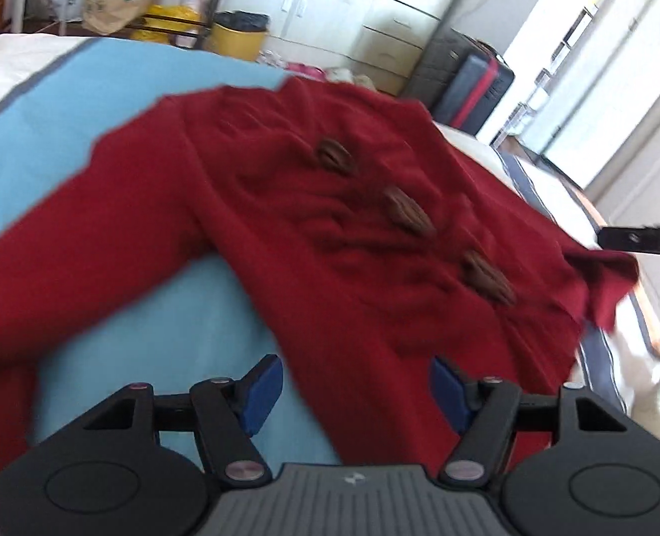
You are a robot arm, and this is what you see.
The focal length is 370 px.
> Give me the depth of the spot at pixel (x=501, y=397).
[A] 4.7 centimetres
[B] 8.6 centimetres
[B] 8.6 centimetres
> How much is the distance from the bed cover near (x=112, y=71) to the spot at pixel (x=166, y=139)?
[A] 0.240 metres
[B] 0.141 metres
[A] 0.240 metres
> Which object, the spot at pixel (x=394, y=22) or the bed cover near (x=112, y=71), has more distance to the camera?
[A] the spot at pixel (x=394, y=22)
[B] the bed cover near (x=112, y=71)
[A] the spot at pixel (x=394, y=22)
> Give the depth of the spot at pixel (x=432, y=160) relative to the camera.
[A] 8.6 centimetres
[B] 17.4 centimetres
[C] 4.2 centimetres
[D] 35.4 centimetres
[D] 35.4 centimetres
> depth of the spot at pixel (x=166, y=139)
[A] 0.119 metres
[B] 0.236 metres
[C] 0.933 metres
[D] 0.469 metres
[B] 0.236 metres
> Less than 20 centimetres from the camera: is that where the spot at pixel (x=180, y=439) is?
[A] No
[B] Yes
[B] Yes
